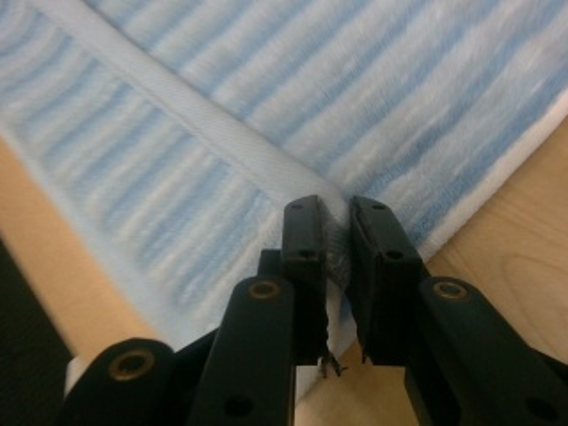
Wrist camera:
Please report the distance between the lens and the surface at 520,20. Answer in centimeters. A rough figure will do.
14 centimeters

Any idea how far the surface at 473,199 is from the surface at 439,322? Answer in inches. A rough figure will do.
3 inches

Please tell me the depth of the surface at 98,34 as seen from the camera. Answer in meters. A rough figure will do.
0.17 meters

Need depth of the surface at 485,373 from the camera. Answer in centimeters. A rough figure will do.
5 centimeters

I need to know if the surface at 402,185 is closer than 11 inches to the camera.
yes

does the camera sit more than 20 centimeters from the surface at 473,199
no

